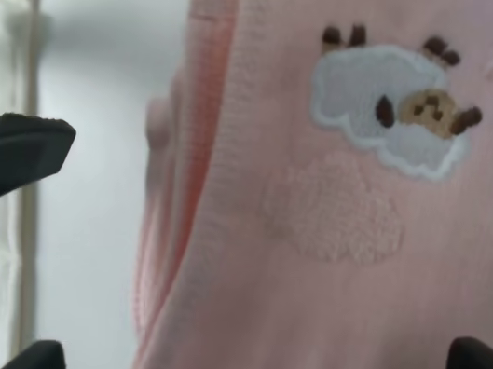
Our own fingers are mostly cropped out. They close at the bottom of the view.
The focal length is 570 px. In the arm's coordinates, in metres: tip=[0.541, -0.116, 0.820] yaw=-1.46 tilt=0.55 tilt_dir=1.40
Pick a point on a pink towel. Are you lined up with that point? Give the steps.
Pink towel: pixel (341, 208)
Where the gripper would land: (313, 295)
Gap right in the image ≈ 0.006 m
Gap up in the image ≈ 0.024 m
Image right, in the arm's axes = (cos(yaw), sin(yaw)) = (cos(-1.46), sin(-1.46)) = (0.111, -0.994)
Image up, in the arm's axes = (-sin(yaw), cos(yaw)) = (0.994, 0.111)
Move = gap right · image right + gap up · image up = 0.006 · (0.111, -0.994) + 0.024 · (0.994, 0.111) = (0.025, -0.003) m
Goal = tip + move = (0.541, -0.116) + (0.025, -0.003) = (0.566, -0.119) m
Distance to move = √(0.025² + (-0.003)²) = 0.025 m
Lined up (within 0.02 m)? 0.025 ≥ 0.02, so no
